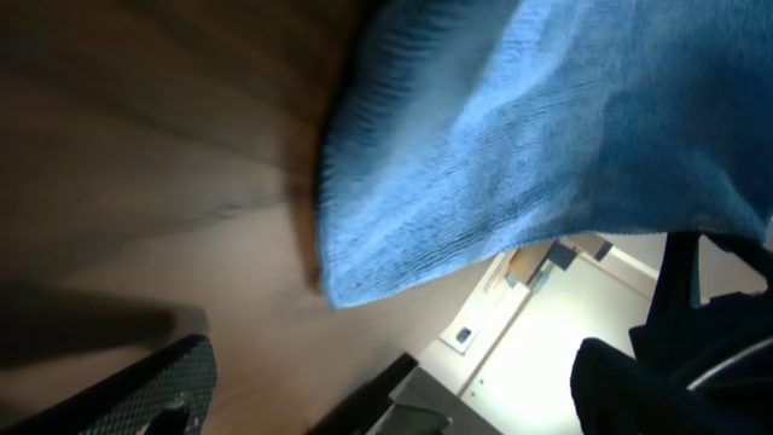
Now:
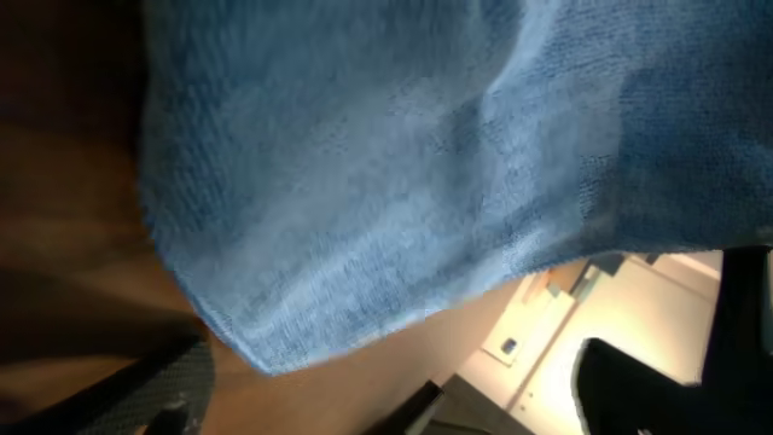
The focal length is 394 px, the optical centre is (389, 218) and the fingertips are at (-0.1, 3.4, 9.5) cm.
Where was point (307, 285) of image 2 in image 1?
[377, 237]
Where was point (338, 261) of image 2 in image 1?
[399, 220]
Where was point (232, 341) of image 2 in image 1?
[327, 274]
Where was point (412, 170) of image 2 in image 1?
[457, 155]
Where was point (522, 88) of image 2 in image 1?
[536, 99]
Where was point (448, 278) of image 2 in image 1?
[469, 242]
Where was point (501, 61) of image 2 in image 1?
[523, 79]
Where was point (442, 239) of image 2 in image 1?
[468, 211]
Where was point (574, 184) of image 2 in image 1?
[565, 175]
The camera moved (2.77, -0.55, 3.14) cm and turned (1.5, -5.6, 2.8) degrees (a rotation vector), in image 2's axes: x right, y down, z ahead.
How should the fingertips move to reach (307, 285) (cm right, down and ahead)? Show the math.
Match in image 1: (377, 237)
Lens distortion: small
Corrected for the turn = (377, 237) rotated by (-1.5, 5.6, -2.8) degrees = (417, 247)
Shift in x = 417 - 307 = 110 px
Pixels from centre = 417 - 389 = 28 px
Depth = (focal length * move right - pixels from centre * move ahead) / shift = (394 * 2.77 - 28 * 3.14) / 110 = (1091.38 - 87.92) / 110 = 1003.46 / 110 = 9.1 cm
Right of the camera = (x - centre x) * depth / focal length = (307 - 389) * 9.1 / 394 = -1.9 cm
Down from the camera = (y - centre y) * depth / focal length = (285 - 218) * 9.1 / 394 = 1.5 cm
Offset = (right, down, depth) - fingertips = (-1.9, 1.5, 9.1) - (-0.1, 3.4, 9.5) = (-1.8, -1.9, -0.4) cm
Between the fingers? no
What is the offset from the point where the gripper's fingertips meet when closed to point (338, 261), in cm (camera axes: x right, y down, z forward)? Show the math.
Match in image 1: (399, 220)
Lens distortion: small
Corrected for the turn = (399, 220) rotated by (-1.5, 5.6, -2.8) degrees = (438, 229)
Shift in x = 438 - 338 = 100 px
Pixels from centre = 438 - 389 = 49 px
Depth = (focal length * move right - pixels from centre * move ahead) / shift = (394 * 2.77 - 49 * 3.14) / 100 = (1091.38 - 153.86) / 100 = 937.52 / 100 = 9.4 cm
Right of the camera = (x - centre x) * depth / focal length = (338 - 389) * 9.4 / 394 = -1.2 cm
Down from the camera = (y - centre y) * depth / focal length = (261 - 218) * 9.4 / 394 = 1.0 cm
Offset = (right, down, depth) - fingertips = (-1.2, 1.0, 9.4) - (-0.1, 3.4, 9.5) = (-1.1, -2.4, -0.1) cm
Between the fingers? no
